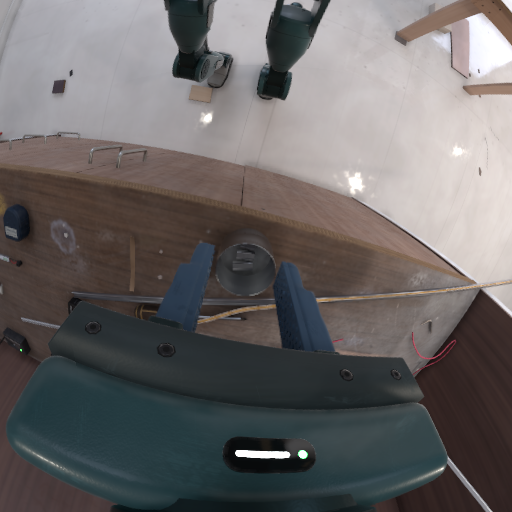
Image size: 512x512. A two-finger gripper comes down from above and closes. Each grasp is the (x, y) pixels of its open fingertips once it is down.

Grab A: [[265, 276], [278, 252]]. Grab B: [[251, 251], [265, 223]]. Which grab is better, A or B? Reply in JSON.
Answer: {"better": "B", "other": "finger_hits_object"}

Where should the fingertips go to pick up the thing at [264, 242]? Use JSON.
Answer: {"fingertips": [[215, 239], [277, 241]]}

